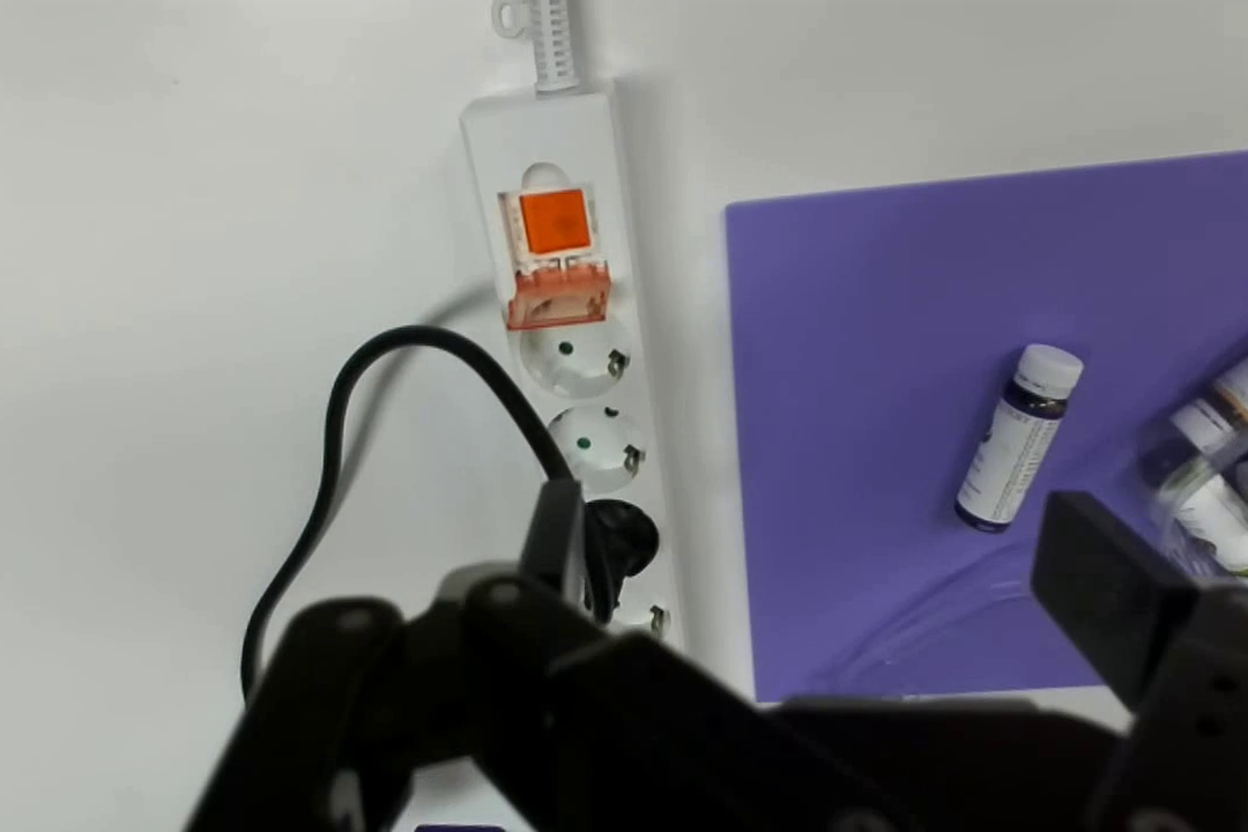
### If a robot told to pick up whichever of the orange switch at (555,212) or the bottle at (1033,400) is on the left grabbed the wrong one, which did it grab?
the bottle

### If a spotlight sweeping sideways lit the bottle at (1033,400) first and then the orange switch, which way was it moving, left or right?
left

